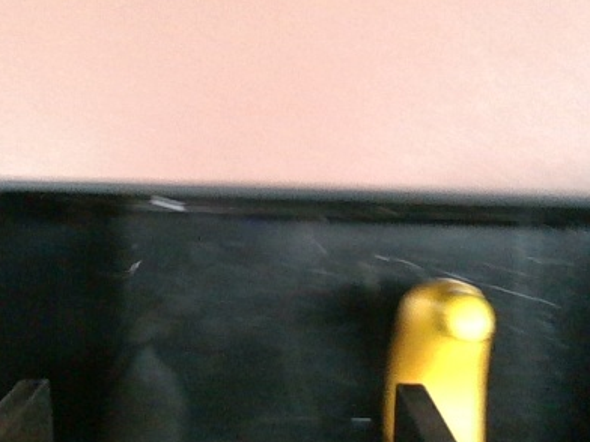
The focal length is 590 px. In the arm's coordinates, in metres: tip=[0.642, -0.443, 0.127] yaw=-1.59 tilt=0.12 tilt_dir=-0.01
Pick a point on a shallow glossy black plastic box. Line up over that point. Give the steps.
Shallow glossy black plastic box: pixel (270, 280)
Spot straight below the gripper: (239, 327)
Error right in the image ≈ 0.016 m
Error up in the image ≈ 0.023 m
Image right, in the arm's axes = (cos(yaw), sin(yaw)) = (cos(-1.59), sin(-1.59)) = (-0.019, -1.000)
Image up, in the arm's axes = (-sin(yaw), cos(yaw)) = (1.000, -0.019)
Move = error right * image right + error up * image up = 0.016 * (-0.019, -1.000) + 0.023 * (1.000, -0.019) = (0.023, -0.016) m
Goal = tip + move = (0.642, -0.443) + (0.023, -0.016) = (0.665, -0.459) m
Length of the move = sqrt(0.023^2 + (-0.016)^2) = 0.028 m
Lined up before moving (within 0.02 m)? 0.028 >= 0.02, so no
